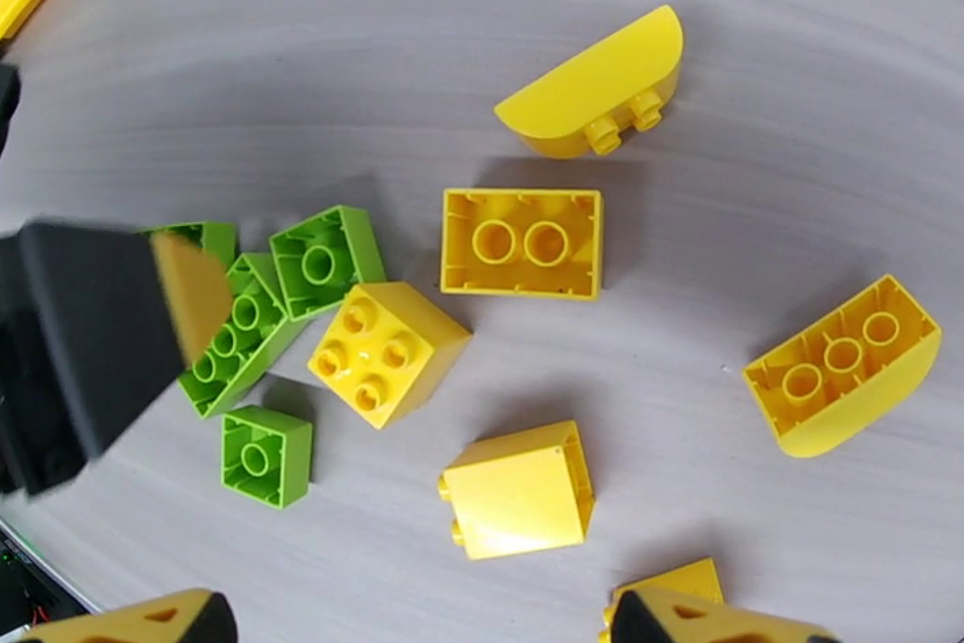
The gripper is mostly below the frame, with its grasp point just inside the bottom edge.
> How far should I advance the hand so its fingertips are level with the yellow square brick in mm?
89
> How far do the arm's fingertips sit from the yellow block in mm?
79
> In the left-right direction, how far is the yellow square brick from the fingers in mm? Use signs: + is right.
-17
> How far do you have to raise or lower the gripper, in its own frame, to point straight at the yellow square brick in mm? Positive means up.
+6
